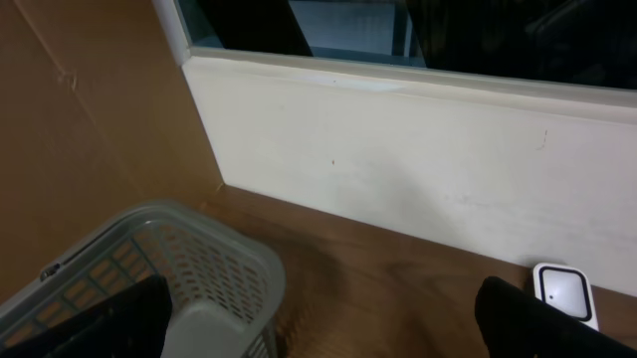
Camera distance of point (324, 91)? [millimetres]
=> 596 mm
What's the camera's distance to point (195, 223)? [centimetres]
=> 46.9 cm
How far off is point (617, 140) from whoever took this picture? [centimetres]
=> 45.3 cm
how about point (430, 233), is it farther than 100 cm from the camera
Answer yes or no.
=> No
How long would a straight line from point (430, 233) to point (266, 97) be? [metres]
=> 0.468 m
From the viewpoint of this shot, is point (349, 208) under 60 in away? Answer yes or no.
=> Yes
